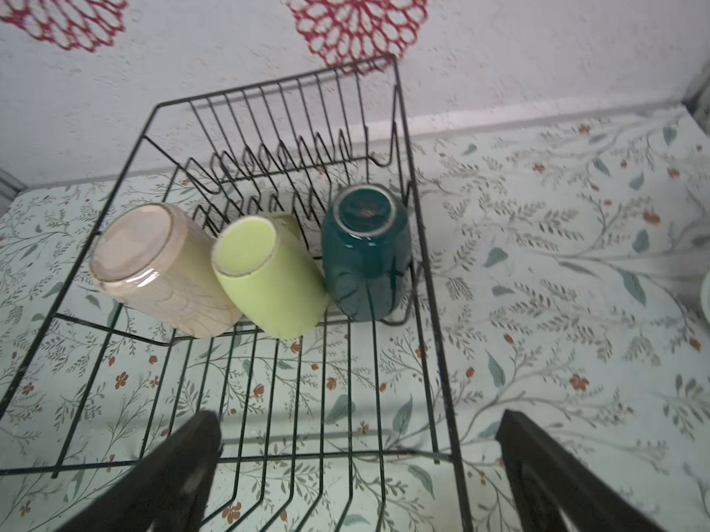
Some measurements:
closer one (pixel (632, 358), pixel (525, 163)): Pixel (632, 358).
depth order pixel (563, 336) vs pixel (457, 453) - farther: Pixel (563, 336).
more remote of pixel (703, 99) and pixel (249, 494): Pixel (703, 99).
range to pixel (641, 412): 24 centimetres.
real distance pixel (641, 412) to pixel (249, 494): 34 centimetres.
